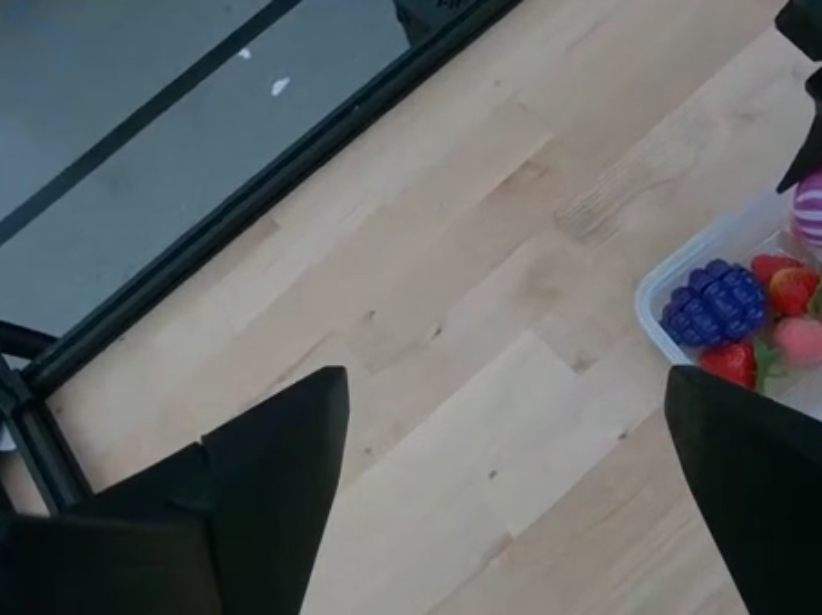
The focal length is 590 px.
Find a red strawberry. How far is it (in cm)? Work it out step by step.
Pixel: (793, 283)
Edges: (794, 268), (794, 315)
Size in pixels = 315 − 268 = 47 px
Physical size ≈ 2.7 cm
Distance = focal length × physical size / size in pixels = 590 × 2.7 / 47 = 33.9 cm
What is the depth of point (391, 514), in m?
0.374
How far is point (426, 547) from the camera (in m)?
0.364
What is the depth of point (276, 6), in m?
1.667
